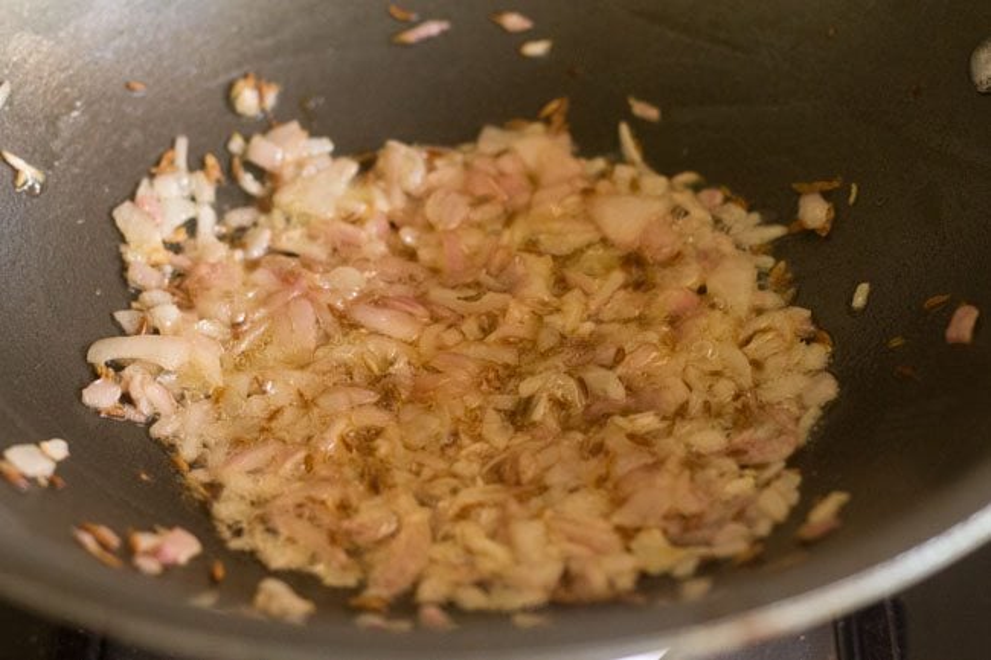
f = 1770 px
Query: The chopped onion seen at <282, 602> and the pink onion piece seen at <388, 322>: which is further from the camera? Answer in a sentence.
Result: The pink onion piece is more distant.
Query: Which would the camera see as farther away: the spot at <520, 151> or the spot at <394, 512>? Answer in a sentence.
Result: The spot at <520, 151> is more distant.
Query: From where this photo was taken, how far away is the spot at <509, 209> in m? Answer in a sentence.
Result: The camera is 0.329 m from the spot at <509, 209>.
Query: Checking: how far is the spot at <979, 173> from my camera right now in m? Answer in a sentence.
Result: The depth is 0.290 m.
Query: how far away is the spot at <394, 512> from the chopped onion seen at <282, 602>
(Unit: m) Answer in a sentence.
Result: It's about 0.029 m.
